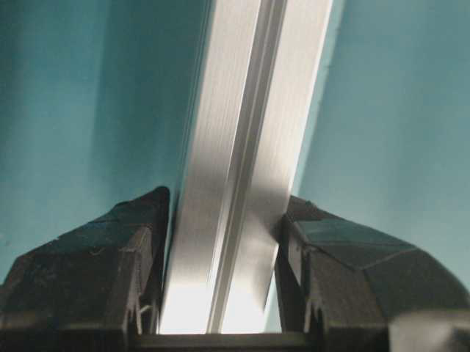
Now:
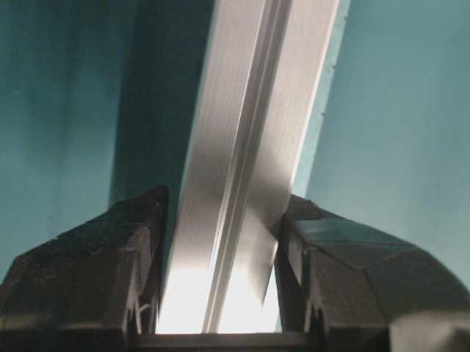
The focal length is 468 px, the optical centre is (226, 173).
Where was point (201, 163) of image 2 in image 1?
moved
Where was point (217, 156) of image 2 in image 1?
moved
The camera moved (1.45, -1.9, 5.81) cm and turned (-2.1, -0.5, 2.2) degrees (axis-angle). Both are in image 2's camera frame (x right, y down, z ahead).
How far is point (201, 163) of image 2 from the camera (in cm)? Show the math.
Same point in image 1: it moved, so can't triangulate
Estimated depth ≈ 11.5 cm
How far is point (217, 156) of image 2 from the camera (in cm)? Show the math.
Same point in image 1: it moved, so can't triangulate
Estimated depth ≈ 11.6 cm
